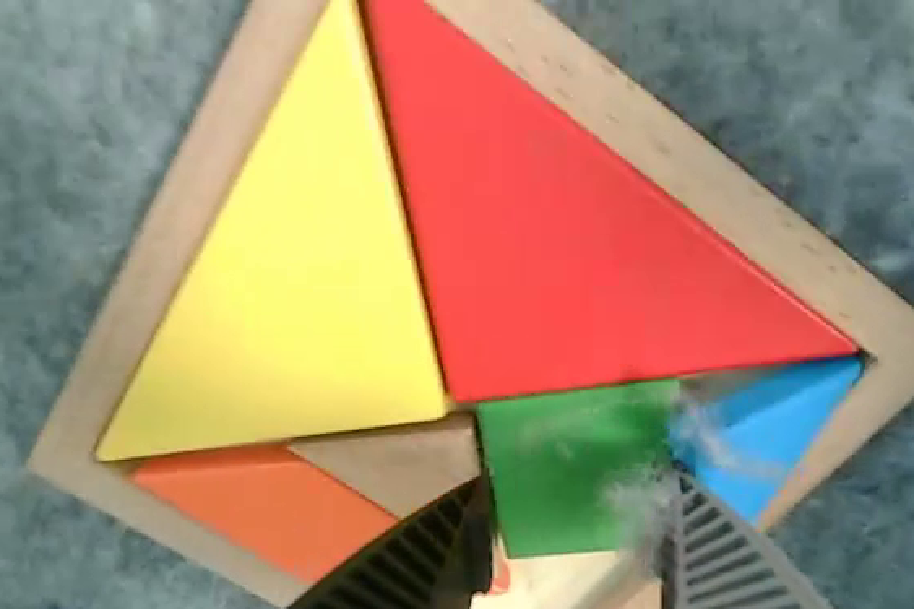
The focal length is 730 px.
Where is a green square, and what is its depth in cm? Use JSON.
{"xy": [572, 457], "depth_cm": 13.1}
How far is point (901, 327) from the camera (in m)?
0.119
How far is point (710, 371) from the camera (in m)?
0.124
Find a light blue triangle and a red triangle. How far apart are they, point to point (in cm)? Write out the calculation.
Light blue triangle: pixel (775, 429), depth ≈ 12.2 cm
Red triangle: pixel (564, 228), depth ≈ 11.4 cm
Difference in the image plane ≈ 4.8 cm
Depth difference = 12.2 - 11.4 = 0.8 cm
Distance = √(difference in the image plane² + depth difference²) = √(4.8² + 0.8²) = 4.9 cm
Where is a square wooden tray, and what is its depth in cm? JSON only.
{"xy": [726, 181], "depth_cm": 11.1}
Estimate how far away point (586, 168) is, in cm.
11.0
